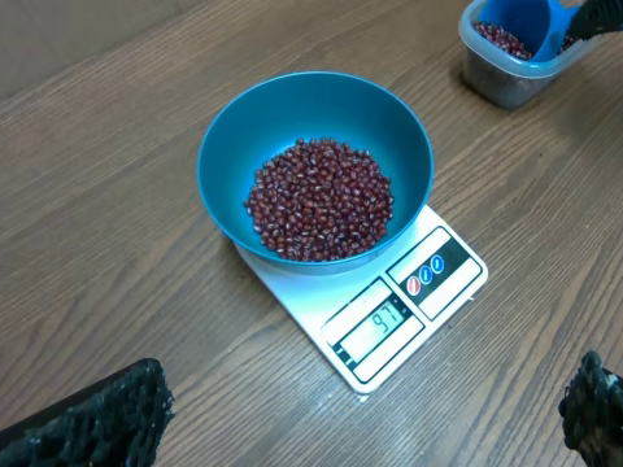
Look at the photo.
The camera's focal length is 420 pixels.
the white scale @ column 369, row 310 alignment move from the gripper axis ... Left 0.2 inches; down 5.1 inches
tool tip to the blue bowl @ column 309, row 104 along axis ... 11.7 inches
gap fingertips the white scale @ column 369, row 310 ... 9.6 inches
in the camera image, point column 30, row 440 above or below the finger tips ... Below
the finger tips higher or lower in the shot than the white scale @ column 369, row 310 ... Lower
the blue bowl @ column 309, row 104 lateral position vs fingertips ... Left 2.2 inches
